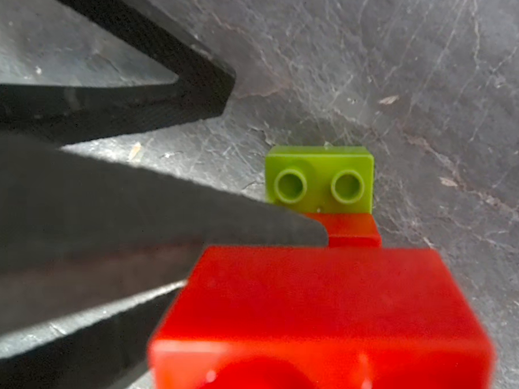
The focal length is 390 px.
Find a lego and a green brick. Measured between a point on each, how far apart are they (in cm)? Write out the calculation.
Lego: pixel (358, 226), depth ≈ 10.5 cm
Green brick: pixel (316, 180), depth ≈ 11.2 cm
Gap in the image plane ≈ 1.6 cm
Depth gap = 11.2 − 10.5 = 0.7 cm
Total distance = √(gap in the image plane² + depth gap²) = √(1.6² + 0.7²) = 1.7 cm
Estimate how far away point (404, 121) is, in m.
0.129
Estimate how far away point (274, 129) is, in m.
0.130
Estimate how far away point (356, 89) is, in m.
0.127
